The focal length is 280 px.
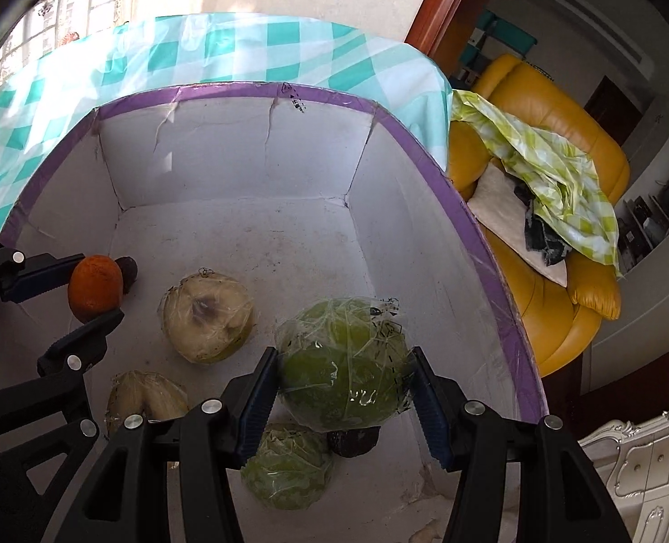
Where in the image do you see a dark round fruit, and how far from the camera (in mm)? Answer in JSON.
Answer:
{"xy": [354, 441], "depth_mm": 145}

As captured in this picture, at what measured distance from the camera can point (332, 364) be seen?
0.301 feet

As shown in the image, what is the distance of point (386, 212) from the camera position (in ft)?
0.711

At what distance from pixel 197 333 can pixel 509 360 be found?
6.70 inches

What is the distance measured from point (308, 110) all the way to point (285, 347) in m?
0.192

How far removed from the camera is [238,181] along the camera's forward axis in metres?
0.242

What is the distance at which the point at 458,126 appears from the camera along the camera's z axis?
2.508 ft

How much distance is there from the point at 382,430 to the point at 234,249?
18.6 centimetres

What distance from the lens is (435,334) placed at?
6.45 inches

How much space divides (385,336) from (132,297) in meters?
0.196

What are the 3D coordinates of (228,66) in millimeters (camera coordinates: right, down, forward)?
(-180, -347, 350)

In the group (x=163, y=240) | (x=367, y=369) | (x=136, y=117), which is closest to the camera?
(x=367, y=369)

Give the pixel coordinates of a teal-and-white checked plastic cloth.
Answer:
[206,40]

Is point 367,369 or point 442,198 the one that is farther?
point 442,198

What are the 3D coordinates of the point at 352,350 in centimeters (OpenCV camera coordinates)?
(0.6, 2.7, 9.2)

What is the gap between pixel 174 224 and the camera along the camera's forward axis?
223 millimetres

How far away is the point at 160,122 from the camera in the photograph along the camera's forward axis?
0.556 feet

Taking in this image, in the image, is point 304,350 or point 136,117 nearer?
point 304,350

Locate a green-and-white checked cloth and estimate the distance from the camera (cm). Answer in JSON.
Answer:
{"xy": [554, 166], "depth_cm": 64.5}

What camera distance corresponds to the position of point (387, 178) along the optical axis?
0.684 feet

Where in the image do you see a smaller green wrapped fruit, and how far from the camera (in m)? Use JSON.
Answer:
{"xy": [287, 466], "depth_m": 0.120}
